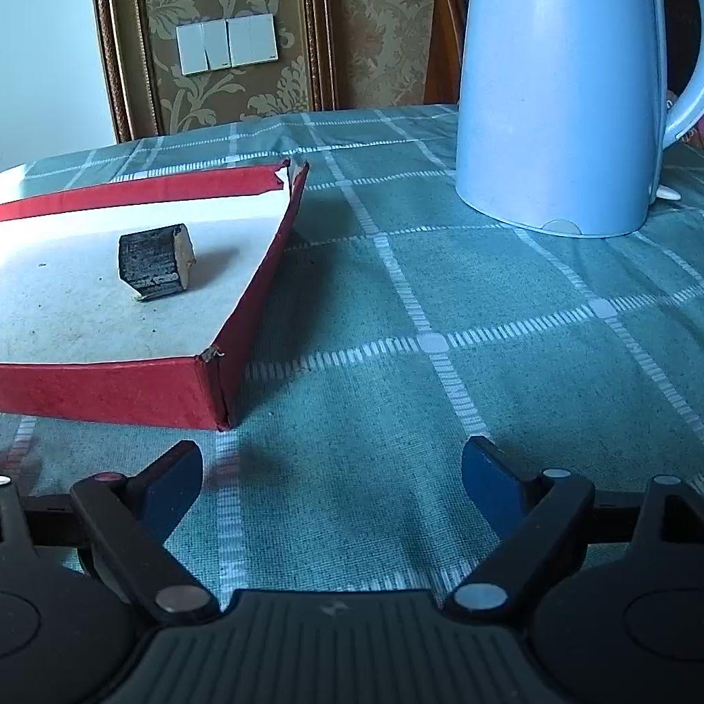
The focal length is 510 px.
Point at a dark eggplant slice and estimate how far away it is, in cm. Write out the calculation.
Pixel: (154, 262)
Edge pixels: (149, 229), (164, 297)
Apparent size = √((164 - 149)² + (297 - 229)²) = 70 px
True size ≈ 3.5 cm
Depth = focal length · true size / apparent size = 510 · 3.5 / 70 = 25.5 cm
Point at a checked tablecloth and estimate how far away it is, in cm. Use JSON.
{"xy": [541, 350], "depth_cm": 20.6}
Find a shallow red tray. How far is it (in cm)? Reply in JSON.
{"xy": [66, 382], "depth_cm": 16.5}
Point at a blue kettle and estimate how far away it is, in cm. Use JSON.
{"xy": [561, 66], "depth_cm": 24.9}
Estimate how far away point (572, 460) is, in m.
0.16
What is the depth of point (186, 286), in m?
0.26
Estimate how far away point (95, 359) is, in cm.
21.9
